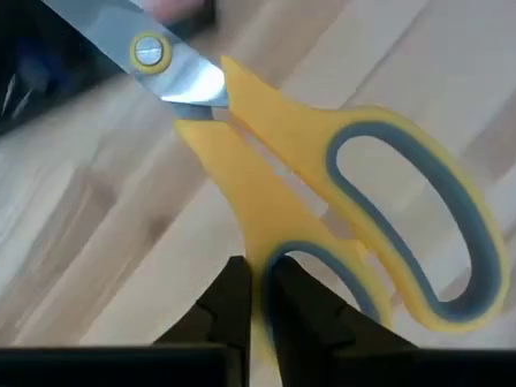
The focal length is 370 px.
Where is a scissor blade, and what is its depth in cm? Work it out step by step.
Pixel: (109, 21)
Edges: (123, 68), (157, 23)
Apparent size = √((157 - 123)² + (68 - 23)²) = 56 px
True size ≈ 1.3 cm
Depth = focal length × true size / apparent size = 370 × 1.3 / 56 = 8.6 cm
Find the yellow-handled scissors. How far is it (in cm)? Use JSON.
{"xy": [304, 133], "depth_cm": 9.4}
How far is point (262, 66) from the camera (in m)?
0.263
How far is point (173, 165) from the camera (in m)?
0.279
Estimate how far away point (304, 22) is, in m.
0.257
